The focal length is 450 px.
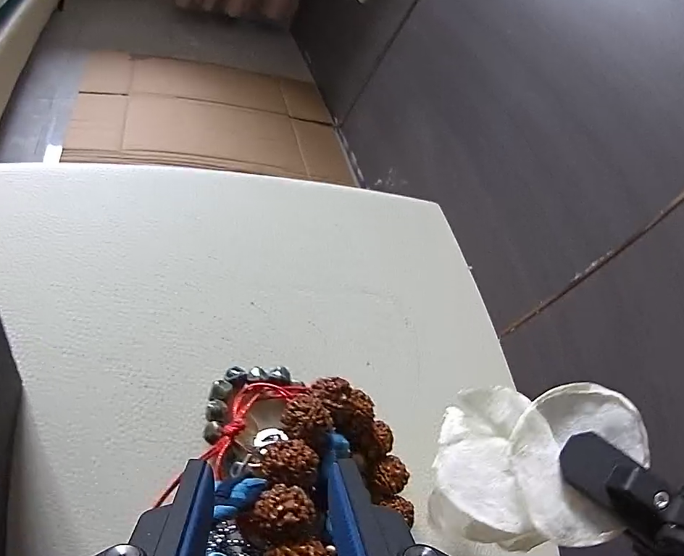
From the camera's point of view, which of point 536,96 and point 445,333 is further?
point 536,96

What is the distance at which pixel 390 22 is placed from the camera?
994 millimetres

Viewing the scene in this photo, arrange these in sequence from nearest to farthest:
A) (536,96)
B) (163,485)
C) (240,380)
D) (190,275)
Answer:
(163,485), (240,380), (190,275), (536,96)

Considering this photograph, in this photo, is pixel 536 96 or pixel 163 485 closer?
pixel 163 485

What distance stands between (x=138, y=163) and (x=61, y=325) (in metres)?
0.777

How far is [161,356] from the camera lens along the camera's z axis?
0.568 ft

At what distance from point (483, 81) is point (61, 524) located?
85.5 centimetres

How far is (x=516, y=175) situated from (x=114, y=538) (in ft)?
2.366

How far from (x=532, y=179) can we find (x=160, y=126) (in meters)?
0.773

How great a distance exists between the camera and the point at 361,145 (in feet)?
3.583

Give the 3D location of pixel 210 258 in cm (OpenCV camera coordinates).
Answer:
(-6.4, -1.1, 21.3)

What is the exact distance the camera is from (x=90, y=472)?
0.133m

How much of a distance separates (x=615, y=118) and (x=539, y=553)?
1.877 feet

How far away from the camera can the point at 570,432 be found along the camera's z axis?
0.131m

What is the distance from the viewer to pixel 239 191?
24.9 centimetres

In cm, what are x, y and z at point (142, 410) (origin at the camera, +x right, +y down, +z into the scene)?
(-7.8, 5.1, 15.6)

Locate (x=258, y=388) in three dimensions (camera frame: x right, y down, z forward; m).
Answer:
(-0.034, 0.045, 0.175)

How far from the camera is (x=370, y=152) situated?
3.467 ft

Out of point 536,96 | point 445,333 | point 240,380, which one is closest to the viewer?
point 240,380

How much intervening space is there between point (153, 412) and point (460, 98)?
0.817 metres

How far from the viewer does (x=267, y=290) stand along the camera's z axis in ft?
0.712

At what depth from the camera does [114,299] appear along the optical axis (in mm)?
177

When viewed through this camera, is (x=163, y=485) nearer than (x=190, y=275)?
Yes
